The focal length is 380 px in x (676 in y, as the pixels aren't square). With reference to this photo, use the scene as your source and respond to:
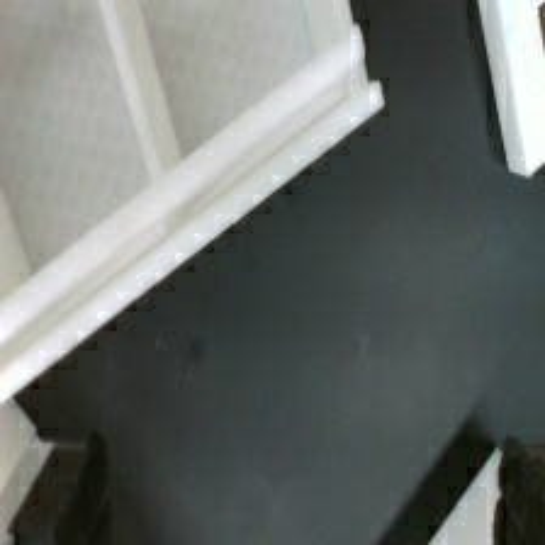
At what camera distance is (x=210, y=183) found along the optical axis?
0.108 m

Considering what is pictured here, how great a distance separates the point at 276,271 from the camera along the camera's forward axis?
165mm

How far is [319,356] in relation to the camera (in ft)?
0.566

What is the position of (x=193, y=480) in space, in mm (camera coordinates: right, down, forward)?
(-38, 54, 174)

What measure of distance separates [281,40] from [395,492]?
129 millimetres

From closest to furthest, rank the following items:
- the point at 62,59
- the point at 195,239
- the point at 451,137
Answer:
the point at 195,239 < the point at 62,59 < the point at 451,137

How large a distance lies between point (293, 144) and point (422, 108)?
0.085 meters

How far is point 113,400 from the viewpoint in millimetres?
165

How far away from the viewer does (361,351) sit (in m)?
0.174

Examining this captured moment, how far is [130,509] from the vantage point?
173 mm

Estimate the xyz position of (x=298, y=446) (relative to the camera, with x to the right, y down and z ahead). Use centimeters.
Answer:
(1.0, 4.6, 17.7)

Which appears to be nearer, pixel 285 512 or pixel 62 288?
pixel 62 288

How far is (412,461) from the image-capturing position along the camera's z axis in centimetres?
18.5

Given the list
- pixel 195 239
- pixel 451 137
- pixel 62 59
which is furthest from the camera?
pixel 451 137

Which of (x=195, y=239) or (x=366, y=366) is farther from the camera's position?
(x=366, y=366)

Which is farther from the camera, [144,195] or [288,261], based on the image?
[288,261]

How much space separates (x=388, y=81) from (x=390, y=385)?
0.077 m

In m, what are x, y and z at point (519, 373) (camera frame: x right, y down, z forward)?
(0.116, 0.028, 0.185)

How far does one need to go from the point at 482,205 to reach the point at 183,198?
0.440ft

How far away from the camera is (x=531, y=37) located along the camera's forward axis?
0.494 ft

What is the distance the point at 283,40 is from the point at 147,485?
0.123m

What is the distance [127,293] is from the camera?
10.4 cm

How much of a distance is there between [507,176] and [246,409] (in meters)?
0.130
